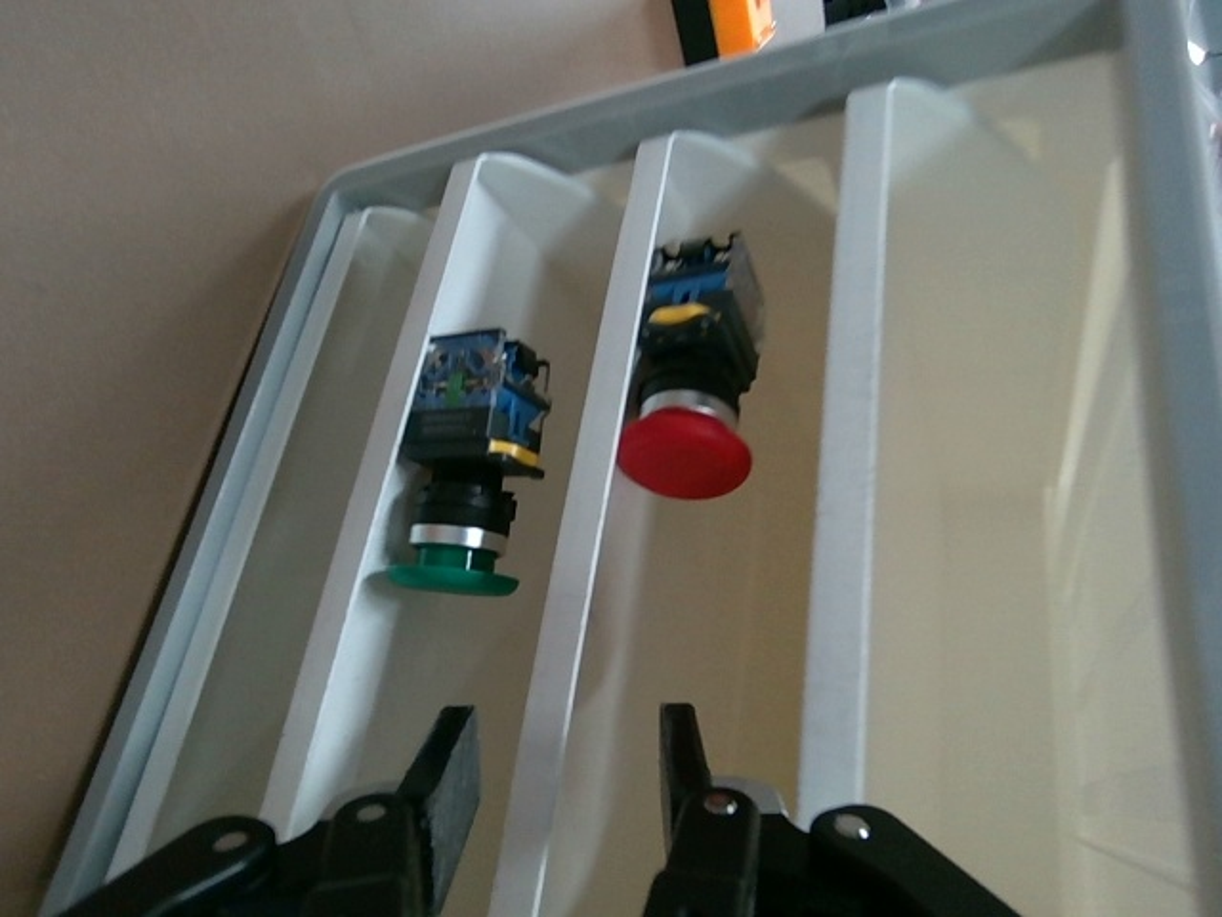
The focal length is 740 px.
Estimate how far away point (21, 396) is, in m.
0.21
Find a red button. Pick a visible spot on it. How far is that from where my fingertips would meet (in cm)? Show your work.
Where the fingertips would meet: at (570, 746), depth ≈ 16.4 cm
Red button: at (680, 453), depth ≈ 20.3 cm
Forward = object depth − fingertip depth = 20.3 − 16.4 = 3.9 cm
Right of the fingertips ≈ 2.8 cm
Down from the fingertips ≈ -6.6 cm
Total distance = √(forward² + right² + down²) = √(3.9² + 2.8² + (-6.6)²) = 8.2 cm
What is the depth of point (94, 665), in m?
0.23
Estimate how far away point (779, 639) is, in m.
0.20
